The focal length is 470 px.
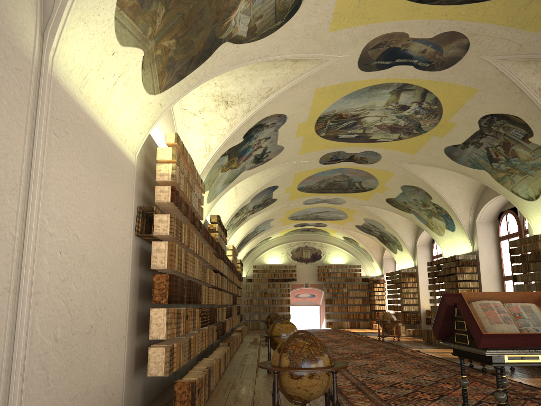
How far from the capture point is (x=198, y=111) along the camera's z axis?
11.4 m

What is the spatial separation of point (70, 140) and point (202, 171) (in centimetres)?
721

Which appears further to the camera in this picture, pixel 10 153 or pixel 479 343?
pixel 479 343

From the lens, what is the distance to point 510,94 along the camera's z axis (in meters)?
11.8

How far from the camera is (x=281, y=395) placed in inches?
376

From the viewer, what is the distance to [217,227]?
15877mm

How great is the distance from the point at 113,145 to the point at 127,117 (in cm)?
56

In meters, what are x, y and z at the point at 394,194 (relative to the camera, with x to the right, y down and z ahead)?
(5.90, -0.86, 22.31)

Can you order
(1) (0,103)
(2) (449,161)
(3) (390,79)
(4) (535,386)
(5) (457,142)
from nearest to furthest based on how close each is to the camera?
(1) (0,103)
(4) (535,386)
(3) (390,79)
(5) (457,142)
(2) (449,161)

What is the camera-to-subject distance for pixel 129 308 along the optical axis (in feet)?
24.8

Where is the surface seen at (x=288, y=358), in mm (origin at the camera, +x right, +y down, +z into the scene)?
(239, 1970, 6333)

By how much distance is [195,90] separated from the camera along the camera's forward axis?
35.4ft

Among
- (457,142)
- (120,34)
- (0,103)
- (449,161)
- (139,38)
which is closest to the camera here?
(0,103)

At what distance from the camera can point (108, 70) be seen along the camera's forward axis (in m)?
5.77

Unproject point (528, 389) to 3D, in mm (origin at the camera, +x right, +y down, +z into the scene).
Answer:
(5409, 3725, 9837)

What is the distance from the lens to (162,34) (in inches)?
254

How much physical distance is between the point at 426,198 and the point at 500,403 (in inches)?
610

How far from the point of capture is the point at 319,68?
10906 mm

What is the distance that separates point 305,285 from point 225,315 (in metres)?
19.1

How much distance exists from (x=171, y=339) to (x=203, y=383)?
1116 mm

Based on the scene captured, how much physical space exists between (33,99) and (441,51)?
9.18 meters

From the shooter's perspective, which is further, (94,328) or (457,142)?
(457,142)
